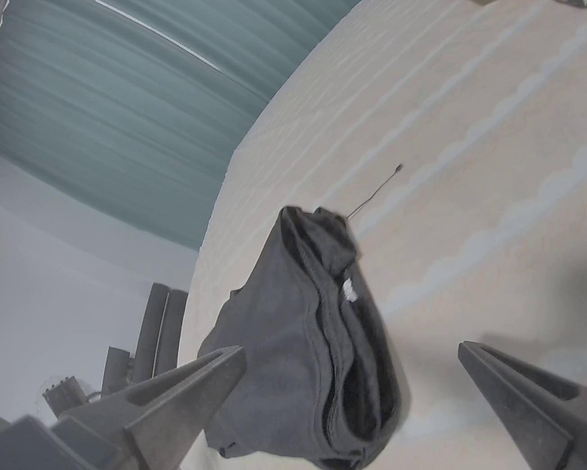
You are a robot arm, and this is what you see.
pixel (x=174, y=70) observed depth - 1.27 meters.
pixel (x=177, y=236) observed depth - 2.32 meters.
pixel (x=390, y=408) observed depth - 0.11 meters.
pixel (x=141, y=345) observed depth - 1.62 meters.
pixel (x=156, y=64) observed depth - 1.22 meters.
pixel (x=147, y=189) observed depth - 1.91 meters.
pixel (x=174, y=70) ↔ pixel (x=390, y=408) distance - 1.83 meters.
